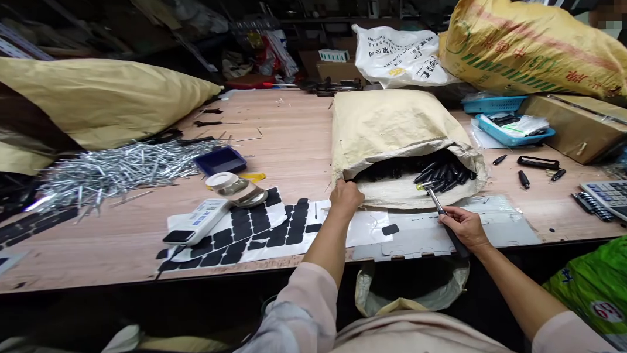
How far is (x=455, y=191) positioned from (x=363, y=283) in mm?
370

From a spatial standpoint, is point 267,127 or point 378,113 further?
point 267,127

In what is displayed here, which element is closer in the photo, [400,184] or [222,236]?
[400,184]

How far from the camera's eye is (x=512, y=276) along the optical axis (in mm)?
214

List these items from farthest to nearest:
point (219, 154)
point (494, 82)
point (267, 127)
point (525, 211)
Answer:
point (267, 127)
point (219, 154)
point (494, 82)
point (525, 211)

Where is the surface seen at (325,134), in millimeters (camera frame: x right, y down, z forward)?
(42, -222, 796)

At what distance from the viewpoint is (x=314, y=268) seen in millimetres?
320

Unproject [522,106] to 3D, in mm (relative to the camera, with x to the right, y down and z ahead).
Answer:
(724, -350, 439)

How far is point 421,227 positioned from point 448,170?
9.25 inches

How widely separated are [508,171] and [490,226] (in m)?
0.264

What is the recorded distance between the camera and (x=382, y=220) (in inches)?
17.57

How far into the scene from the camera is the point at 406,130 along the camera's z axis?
0.509 metres

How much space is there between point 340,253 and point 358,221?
13.0 cm

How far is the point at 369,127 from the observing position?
0.549 metres

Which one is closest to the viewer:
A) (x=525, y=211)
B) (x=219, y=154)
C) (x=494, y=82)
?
(x=525, y=211)

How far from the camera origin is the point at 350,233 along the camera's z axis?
465 millimetres

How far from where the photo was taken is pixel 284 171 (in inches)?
27.59

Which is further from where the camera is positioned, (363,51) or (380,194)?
(363,51)

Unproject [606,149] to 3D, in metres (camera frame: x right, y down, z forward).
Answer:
(0.771, -0.097, 0.240)

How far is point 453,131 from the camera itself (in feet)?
1.524

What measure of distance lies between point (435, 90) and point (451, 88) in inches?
3.16

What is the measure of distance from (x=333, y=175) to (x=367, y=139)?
6.72 inches

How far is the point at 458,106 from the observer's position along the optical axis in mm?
658
